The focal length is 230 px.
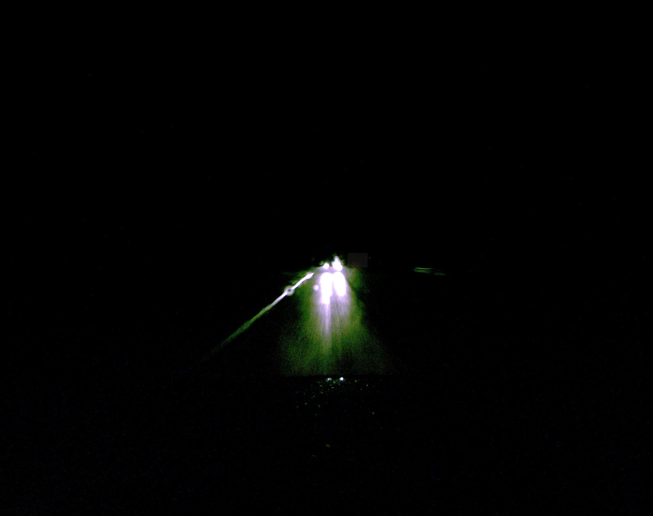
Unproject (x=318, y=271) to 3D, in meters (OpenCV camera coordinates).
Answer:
(-1.19, 1.43, 30.08)

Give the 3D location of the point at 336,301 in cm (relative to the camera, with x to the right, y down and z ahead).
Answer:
(35, 160, 899)

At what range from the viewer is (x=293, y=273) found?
21699mm

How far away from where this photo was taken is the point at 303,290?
40.0 ft

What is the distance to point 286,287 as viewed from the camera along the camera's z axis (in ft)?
40.8

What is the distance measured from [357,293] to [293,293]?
3198 millimetres

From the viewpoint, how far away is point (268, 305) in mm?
7776

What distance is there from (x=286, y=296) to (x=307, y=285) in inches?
183

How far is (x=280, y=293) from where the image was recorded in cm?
1011

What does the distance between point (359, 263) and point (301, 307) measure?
3332cm

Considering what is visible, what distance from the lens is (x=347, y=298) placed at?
9.58 m

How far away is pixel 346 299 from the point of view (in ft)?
31.0

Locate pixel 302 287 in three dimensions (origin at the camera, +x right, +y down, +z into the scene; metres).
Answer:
(-1.50, 1.60, 13.80)

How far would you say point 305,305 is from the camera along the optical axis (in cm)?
833

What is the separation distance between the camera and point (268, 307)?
25.3 ft

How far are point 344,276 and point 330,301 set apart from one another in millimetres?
11831
